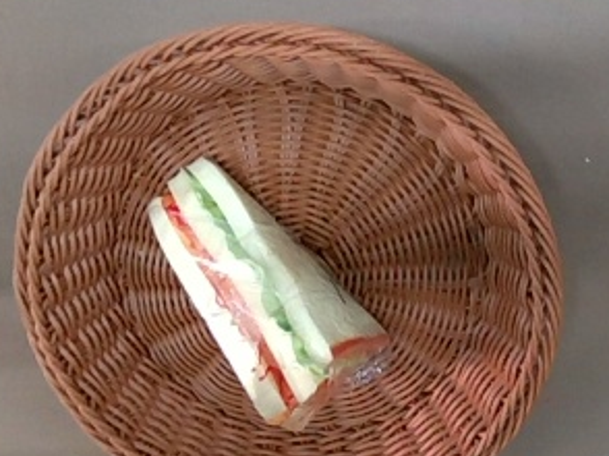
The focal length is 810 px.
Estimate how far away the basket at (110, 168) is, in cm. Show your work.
True span ≈ 29.6 cm
Edges: (15, 277), (560, 277)
Span in the image = 560 − 15 = 545 px
Distance from the camera = focal length × true span ÷ span in the image = 810 × 29.6 ÷ 545 = 44.0 cm
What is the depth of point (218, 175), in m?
0.430
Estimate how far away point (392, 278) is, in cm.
47.5
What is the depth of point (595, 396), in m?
0.498
